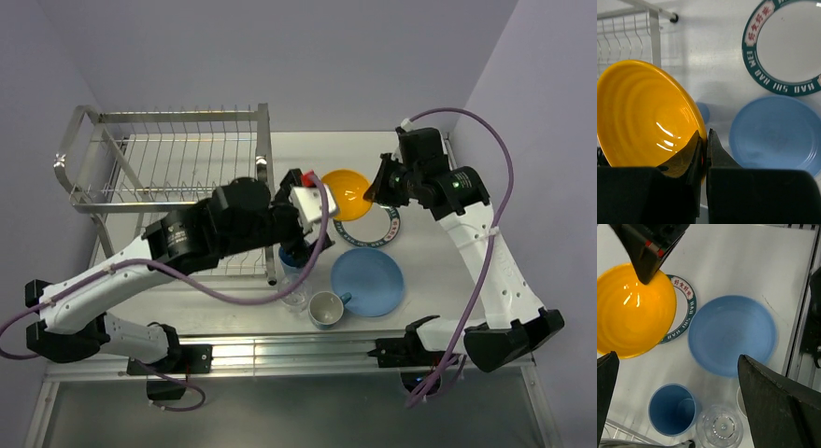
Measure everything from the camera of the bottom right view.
Q1. how much do we shift the wrist sideways to center the fingers on the blue tumbler at (672, 409)
Roughly is fine. Don't use digits.
A1. Twenty-three millimetres to the left

Q2. How much does the wrist need to advance for the fingertips to be even with the blue tumbler at (672, 409)? Roughly is fine. Don't use digits.
A2. Ninety-one millimetres

